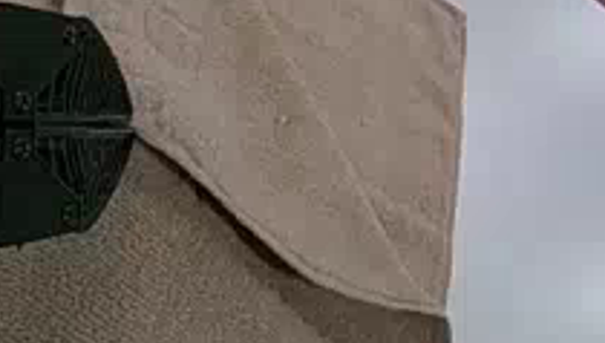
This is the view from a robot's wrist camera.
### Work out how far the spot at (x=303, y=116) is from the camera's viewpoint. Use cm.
About 33.0 cm

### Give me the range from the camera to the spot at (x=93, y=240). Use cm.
About 25.3 cm

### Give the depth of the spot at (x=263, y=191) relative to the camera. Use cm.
About 30.1 cm

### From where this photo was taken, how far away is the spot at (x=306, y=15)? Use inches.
About 15.1 in

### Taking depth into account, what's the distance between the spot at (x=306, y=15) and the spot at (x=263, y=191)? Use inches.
About 5.3 in

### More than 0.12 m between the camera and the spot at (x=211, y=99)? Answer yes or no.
Yes

